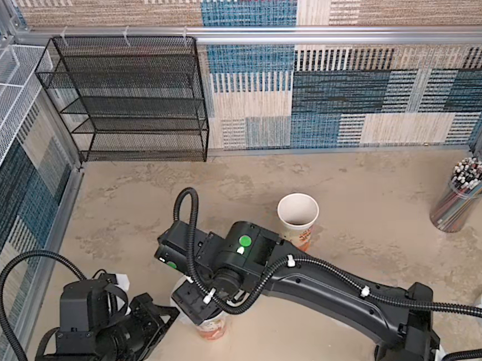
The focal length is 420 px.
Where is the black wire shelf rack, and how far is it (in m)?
(121, 98), 1.125 m
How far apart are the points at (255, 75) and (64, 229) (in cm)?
63.2
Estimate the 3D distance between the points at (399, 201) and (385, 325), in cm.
67.7
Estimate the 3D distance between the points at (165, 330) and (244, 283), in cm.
22.8
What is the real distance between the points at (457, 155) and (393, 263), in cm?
45.3
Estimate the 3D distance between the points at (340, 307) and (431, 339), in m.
0.162
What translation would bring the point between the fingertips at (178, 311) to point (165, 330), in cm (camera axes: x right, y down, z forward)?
-0.4, 0.7, -7.9
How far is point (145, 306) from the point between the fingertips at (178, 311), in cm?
10.6
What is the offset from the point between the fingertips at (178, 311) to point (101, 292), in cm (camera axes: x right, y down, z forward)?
-7.0, -7.5, -17.0
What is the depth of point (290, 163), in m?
1.211
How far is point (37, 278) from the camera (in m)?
1.039
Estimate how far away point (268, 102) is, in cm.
114.9
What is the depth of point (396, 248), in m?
1.025
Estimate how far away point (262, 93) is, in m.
1.129
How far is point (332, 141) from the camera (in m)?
1.264
